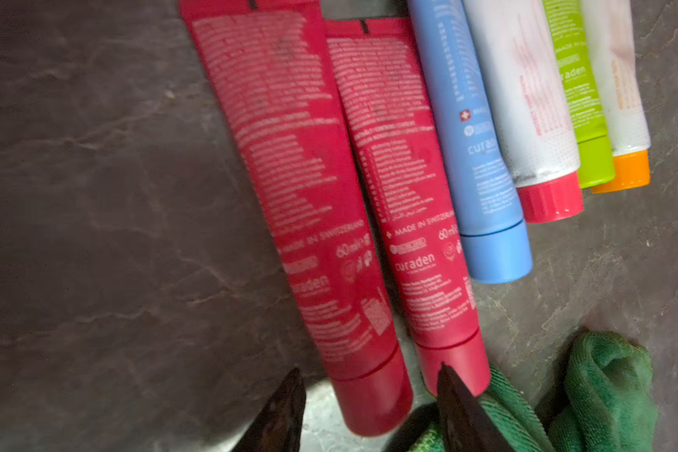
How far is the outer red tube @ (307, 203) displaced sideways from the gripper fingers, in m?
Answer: left 0.020 metres
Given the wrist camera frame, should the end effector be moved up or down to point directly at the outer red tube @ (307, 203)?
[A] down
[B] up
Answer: [B]
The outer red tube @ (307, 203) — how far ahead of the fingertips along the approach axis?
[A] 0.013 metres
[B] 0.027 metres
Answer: [A]
